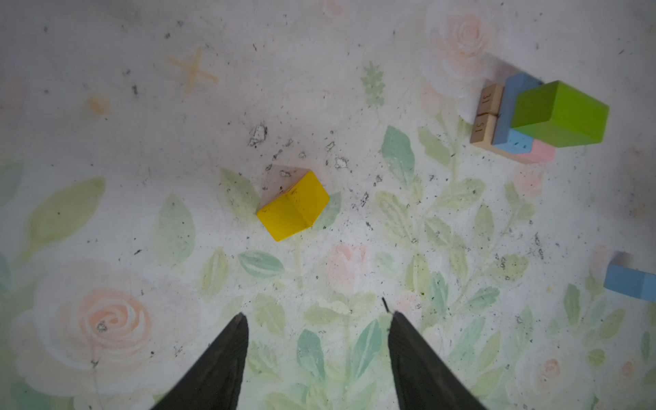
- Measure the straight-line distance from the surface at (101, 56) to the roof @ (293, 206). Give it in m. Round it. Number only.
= 0.15
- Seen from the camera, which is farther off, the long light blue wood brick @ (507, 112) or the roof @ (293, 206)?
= long light blue wood brick
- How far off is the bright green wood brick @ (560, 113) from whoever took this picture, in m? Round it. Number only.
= 0.17
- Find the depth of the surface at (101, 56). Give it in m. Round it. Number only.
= 0.15
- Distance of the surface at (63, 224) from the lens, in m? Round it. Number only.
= 0.15
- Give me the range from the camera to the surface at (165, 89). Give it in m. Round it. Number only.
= 0.16
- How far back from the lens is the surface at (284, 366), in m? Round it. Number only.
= 0.19
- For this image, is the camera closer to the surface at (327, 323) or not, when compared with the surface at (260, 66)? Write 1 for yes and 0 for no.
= 0
